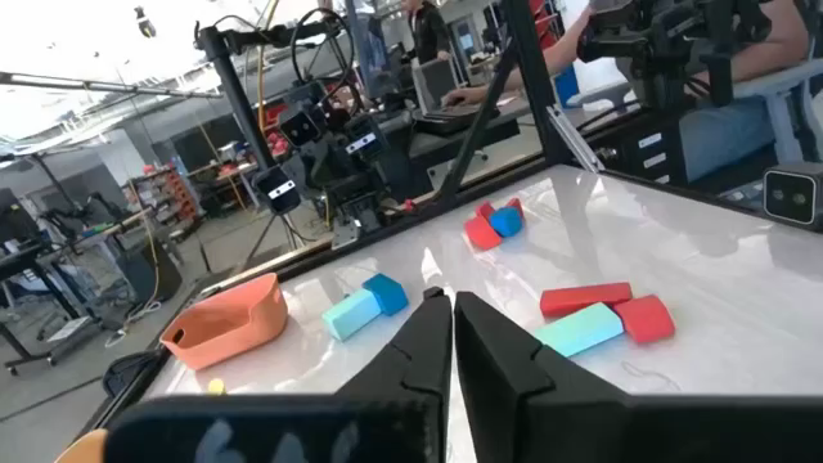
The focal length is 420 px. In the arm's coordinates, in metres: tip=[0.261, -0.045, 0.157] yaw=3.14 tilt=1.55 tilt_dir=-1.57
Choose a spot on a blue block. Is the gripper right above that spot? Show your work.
Blue block: pixel (387, 290)
Going straight down, the gripper lands: below the picture
Offset right in the picture ≈ -0.084 m
Offset up in the picture ≈ 0.266 m
Picture right, in the arm's axes = (cos(yaw), sin(yaw)) = (cos(3.14), sin(3.14)) = (-1.000, 0.002)
Picture up, in the arm's axes = (-sin(yaw), cos(yaw)) = (-0.002, -1.000)
Move = offset right × picture right + offset up × picture up = -0.084 × (-1.000, 0.002) + 0.266 × (-0.002, -1.000) = (0.083, -0.266) m
Target = tip + move = (0.261, -0.045) + (0.083, -0.266) = (0.344, -0.311) m
Length of the move = √(0.083² + (-0.266)²) = 0.279 m
Lined up (within 0.02 m)? 0.279 ≥ 0.02, so no
